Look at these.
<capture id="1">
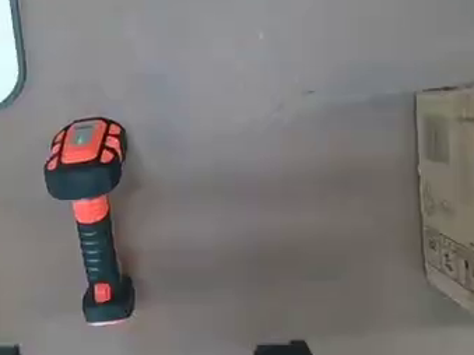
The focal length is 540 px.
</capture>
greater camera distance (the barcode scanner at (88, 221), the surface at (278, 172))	the surface at (278, 172)
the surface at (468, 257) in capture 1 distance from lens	489 millimeters
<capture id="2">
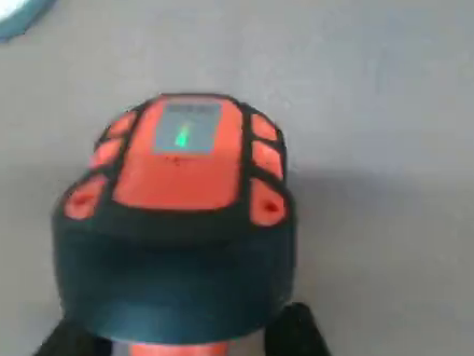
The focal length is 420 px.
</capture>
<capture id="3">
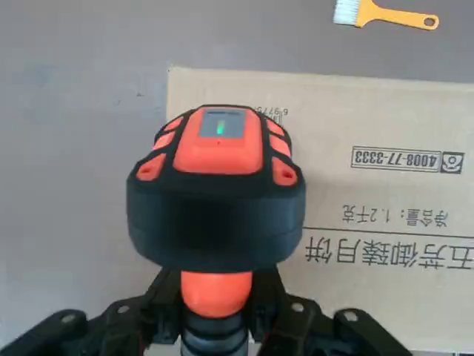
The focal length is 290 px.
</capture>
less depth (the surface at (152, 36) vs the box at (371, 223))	the box at (371, 223)
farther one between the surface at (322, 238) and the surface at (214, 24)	the surface at (214, 24)
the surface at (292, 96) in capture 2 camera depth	188 millimeters
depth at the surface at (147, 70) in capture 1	544 millimeters
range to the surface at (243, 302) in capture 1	586 millimeters
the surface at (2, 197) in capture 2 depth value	190 millimeters
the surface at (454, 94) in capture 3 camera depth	193 millimeters
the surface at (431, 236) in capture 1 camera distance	562 millimeters
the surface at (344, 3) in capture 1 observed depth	552 millimeters
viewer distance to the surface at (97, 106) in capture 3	424 millimeters
